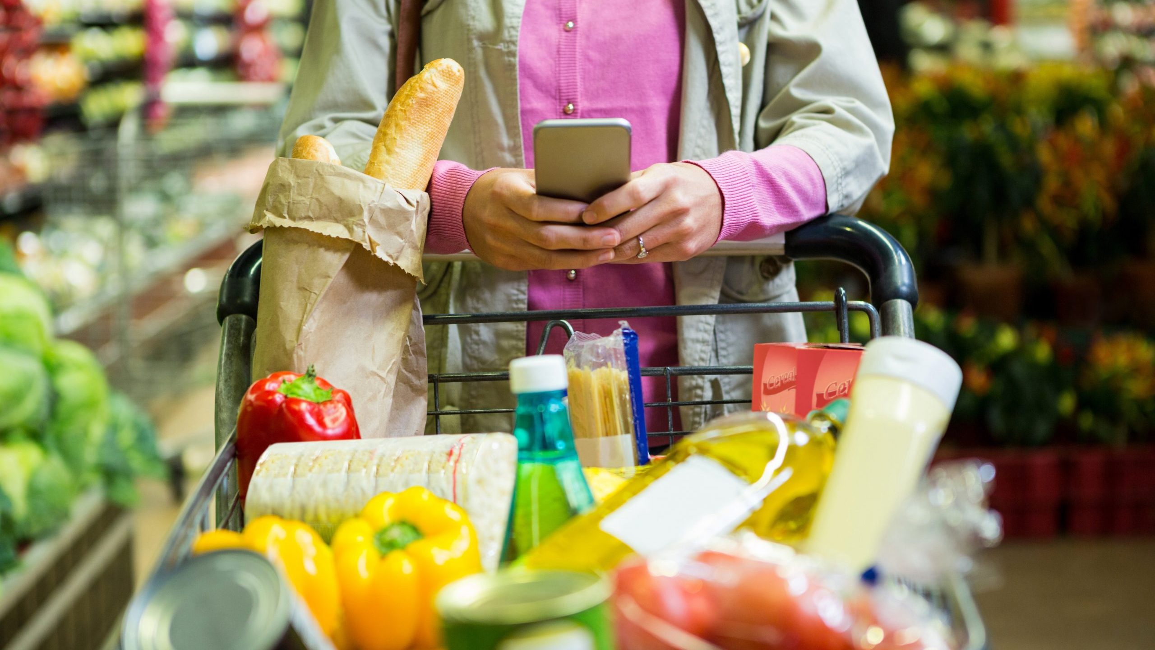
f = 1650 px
teleop here, will the bottle with white cap at x=883, y=445 fit between the pads at 30 mm open?
Answer:
no
How wide does the brown paper grocery bag at x=343, y=288 measure, in mm? Tell me briefly.
Answer:
Around 126 mm, I'd say.
How much is the distance from the green plastic bottle at x=543, y=456 to the brown paper grocery bag at x=343, y=288, in mm? Tell me briefly.
Answer:
Roughly 263 mm in a straight line.
What does the black cart handle grip at x=795, y=243 measure lengthwise, in mm? Tell me briefly.
Answer:
Roughly 550 mm.
